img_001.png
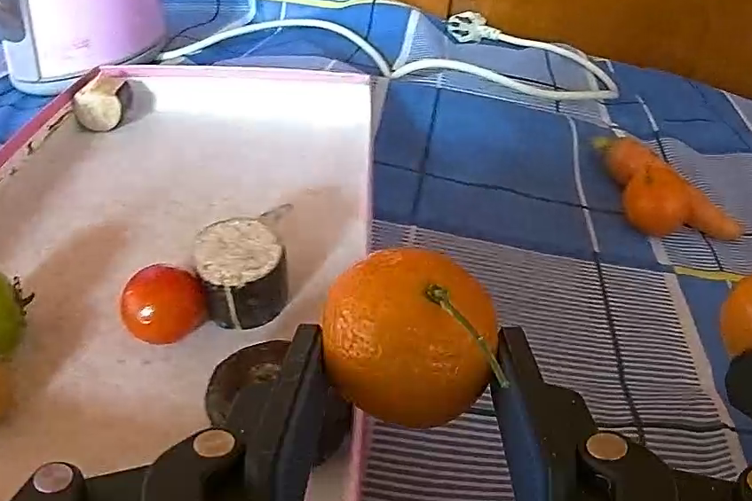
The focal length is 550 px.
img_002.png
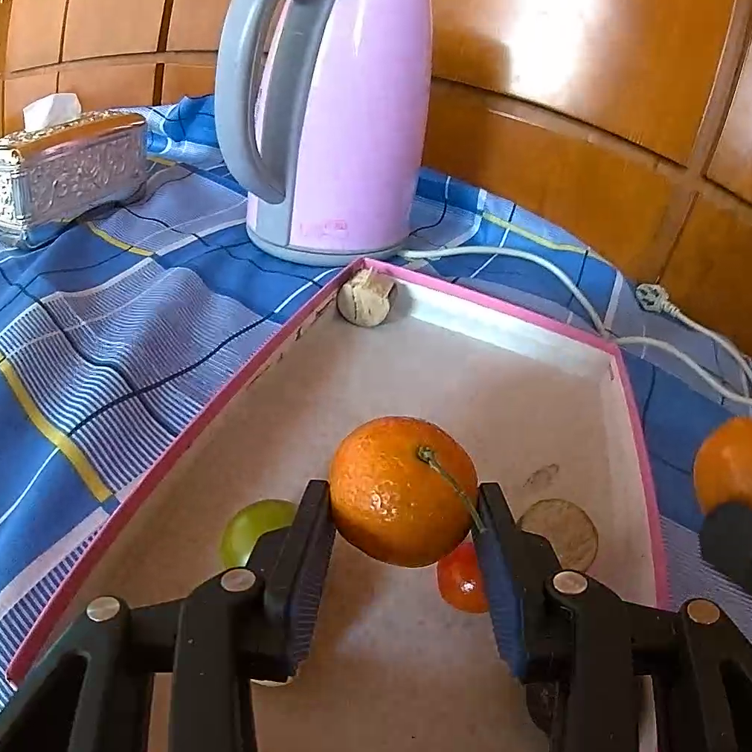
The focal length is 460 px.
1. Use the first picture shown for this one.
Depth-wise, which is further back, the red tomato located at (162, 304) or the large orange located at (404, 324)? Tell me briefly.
Farther: the red tomato
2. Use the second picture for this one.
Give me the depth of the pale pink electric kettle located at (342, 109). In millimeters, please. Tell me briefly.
273 mm.
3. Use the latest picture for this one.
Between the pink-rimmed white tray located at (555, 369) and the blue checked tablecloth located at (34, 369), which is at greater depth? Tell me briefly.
Looks like the pink-rimmed white tray.
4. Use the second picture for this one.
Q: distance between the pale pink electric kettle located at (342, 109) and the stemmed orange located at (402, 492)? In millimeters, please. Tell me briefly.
That's roughly 272 mm.
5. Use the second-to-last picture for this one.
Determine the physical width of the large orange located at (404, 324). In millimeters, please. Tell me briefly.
I'd say 37 mm.
